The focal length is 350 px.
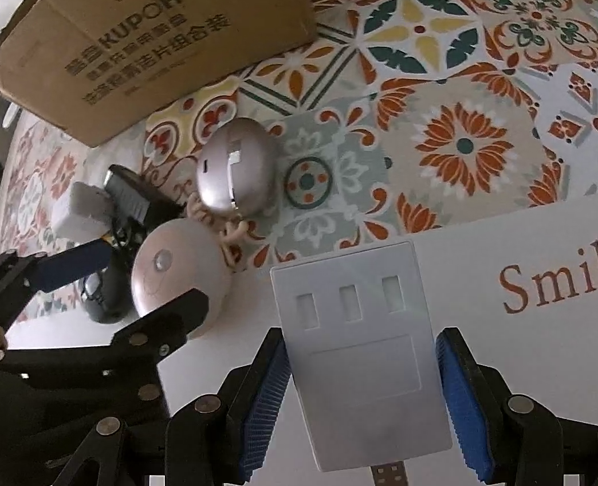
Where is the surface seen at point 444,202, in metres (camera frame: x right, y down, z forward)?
(0.075, -0.022, 0.171)

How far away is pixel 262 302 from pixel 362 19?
20.8cm

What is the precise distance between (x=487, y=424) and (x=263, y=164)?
0.535ft

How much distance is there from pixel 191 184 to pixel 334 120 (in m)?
0.106

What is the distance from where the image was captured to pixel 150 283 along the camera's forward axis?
0.187 m

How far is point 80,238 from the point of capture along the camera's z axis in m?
0.248

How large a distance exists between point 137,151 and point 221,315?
0.163 metres

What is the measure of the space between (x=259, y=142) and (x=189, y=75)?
4.09 inches

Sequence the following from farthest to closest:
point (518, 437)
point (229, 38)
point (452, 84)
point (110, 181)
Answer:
1. point (110, 181)
2. point (229, 38)
3. point (452, 84)
4. point (518, 437)

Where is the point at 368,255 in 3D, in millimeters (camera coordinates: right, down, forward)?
(22, 4, 109)

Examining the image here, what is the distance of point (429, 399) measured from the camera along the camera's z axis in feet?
0.330

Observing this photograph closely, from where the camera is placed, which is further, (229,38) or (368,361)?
(229,38)

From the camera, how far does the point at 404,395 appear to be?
4.02 inches

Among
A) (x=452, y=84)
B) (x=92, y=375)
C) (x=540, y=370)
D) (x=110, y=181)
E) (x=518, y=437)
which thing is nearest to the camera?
(x=518, y=437)

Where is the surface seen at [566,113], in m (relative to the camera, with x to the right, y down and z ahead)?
(0.152, -0.079, 0.153)

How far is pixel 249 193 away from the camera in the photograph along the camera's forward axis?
18.7cm

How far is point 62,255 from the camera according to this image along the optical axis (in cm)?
16.6

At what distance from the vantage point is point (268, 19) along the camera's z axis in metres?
0.198

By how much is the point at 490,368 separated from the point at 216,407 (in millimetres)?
72

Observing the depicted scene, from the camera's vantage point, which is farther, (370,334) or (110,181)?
(110,181)

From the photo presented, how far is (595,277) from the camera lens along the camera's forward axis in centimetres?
13.2

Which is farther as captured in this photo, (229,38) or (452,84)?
(229,38)

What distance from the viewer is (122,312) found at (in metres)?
0.218
